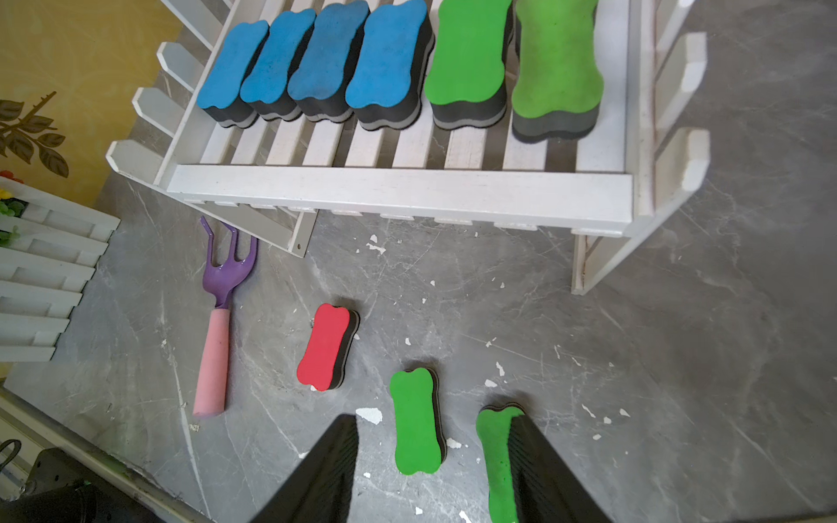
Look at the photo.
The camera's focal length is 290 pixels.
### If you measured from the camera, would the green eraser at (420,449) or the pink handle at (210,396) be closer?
The green eraser.

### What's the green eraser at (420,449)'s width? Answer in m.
Approximately 0.036 metres.

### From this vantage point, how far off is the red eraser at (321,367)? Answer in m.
Approximately 0.268 metres.

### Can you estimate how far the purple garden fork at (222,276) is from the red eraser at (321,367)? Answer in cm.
Approximately 18.3 centimetres.

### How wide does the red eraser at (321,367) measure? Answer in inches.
Approximately 1.5 inches.

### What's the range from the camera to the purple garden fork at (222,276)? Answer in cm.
Approximately 34.9 centimetres.

